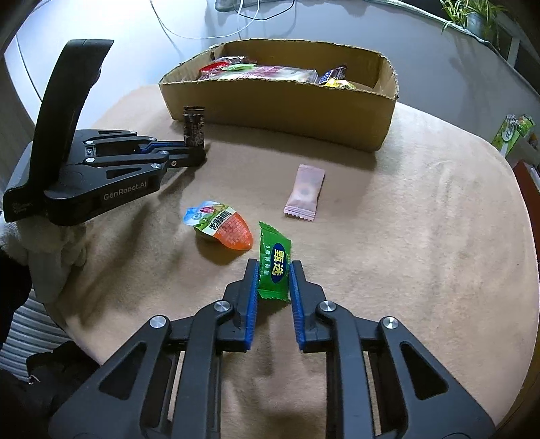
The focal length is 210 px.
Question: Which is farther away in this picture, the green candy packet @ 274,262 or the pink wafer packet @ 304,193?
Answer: the pink wafer packet

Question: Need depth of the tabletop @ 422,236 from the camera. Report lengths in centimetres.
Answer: about 13.0 centimetres

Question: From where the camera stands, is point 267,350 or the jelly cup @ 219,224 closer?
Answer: point 267,350

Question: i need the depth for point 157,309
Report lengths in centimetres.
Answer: about 12.0 centimetres

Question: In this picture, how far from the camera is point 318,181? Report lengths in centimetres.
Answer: about 16.0 centimetres

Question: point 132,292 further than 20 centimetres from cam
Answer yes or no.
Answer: no

